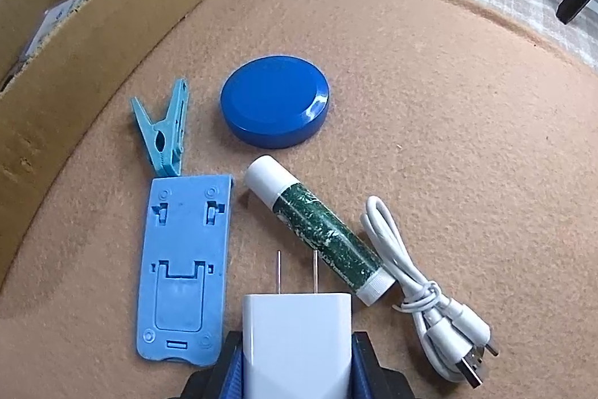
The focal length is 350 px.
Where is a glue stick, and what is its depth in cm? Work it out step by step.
Pixel: (299, 208)
Edges: (253, 162), (384, 292)
Apparent size = √((384 − 253)² + (292 − 162)²) = 185 px
True size ≈ 6.9 cm
Distance from the camera = focal length × true size / apparent size = 350 × 6.9 / 185 = 13.1 cm
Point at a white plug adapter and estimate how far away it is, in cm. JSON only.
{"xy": [295, 334], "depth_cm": 10.3}
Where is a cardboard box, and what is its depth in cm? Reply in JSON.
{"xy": [99, 36], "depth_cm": 12.9}
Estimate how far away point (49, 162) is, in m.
0.14
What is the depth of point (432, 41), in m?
0.17
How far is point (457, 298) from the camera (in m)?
0.13
